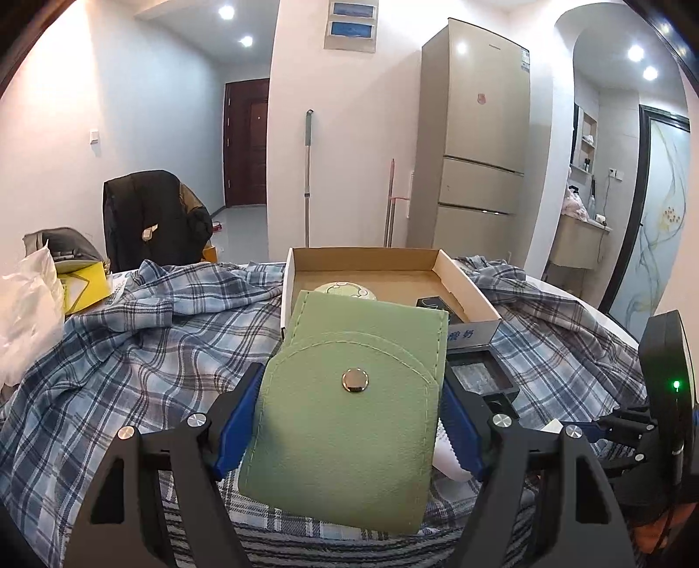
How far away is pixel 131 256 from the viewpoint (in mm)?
1073

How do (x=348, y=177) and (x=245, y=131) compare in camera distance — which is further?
(x=245, y=131)

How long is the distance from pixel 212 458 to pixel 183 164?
132.02 inches

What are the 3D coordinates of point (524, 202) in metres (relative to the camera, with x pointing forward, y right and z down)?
(1.457, 1.180, -0.622)

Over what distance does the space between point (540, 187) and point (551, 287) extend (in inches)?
51.55

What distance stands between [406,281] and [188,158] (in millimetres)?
3306

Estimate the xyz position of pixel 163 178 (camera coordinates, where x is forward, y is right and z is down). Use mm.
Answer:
(1061, -975, -611)

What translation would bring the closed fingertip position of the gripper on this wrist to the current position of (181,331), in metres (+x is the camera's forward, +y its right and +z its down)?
(0.124, -0.186, 0.006)

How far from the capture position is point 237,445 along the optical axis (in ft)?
0.231

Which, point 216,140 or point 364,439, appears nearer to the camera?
point 364,439

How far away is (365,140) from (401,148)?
234 mm

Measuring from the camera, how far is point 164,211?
109.4cm

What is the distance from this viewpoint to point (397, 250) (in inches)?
16.17

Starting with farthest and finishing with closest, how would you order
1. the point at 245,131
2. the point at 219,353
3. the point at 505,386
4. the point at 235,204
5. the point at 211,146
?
the point at 235,204 > the point at 245,131 > the point at 211,146 > the point at 219,353 > the point at 505,386

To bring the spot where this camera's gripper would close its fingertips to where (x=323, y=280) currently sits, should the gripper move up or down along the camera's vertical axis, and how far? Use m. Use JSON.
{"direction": "up", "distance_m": 0.056}

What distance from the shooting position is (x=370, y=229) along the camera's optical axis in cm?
175.4

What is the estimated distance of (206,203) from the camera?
10.628 ft

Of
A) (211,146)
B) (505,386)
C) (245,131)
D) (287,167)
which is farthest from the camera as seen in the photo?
(245,131)

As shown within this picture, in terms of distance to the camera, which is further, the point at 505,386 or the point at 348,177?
the point at 348,177

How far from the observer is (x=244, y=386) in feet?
0.290

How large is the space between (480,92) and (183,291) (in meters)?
1.462

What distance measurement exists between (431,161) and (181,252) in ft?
4.671

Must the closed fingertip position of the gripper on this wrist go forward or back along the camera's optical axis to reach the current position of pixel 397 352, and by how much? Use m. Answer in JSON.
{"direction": "back", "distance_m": 0.029}

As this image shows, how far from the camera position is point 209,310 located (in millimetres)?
306

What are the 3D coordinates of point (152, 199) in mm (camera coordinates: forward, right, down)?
(1043, -1009, -491)

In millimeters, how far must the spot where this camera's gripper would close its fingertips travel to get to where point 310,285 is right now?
254

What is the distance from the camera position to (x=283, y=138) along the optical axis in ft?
4.647
